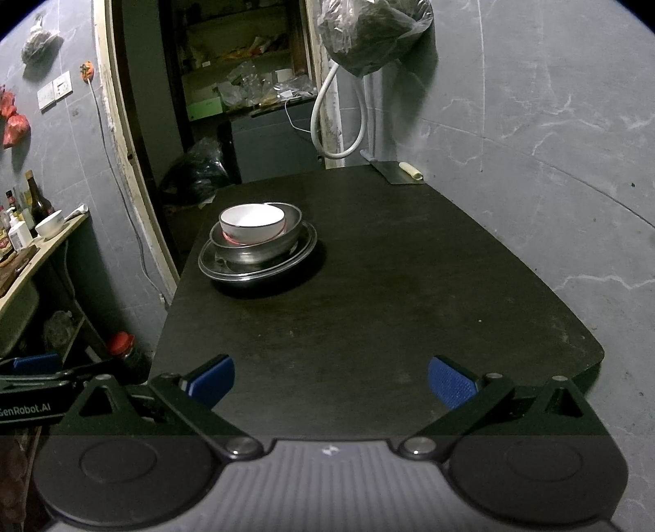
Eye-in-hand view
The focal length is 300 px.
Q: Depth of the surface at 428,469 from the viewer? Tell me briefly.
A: Depth: 47 mm.
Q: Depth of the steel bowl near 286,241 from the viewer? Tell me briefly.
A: Depth: 373 mm.
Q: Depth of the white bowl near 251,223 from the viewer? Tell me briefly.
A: Depth: 381 mm.
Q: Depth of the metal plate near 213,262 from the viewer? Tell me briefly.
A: Depth: 390 mm.
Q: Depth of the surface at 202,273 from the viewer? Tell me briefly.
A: Depth: 420 mm.
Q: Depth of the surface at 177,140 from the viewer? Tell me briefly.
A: Depth: 1773 mm.
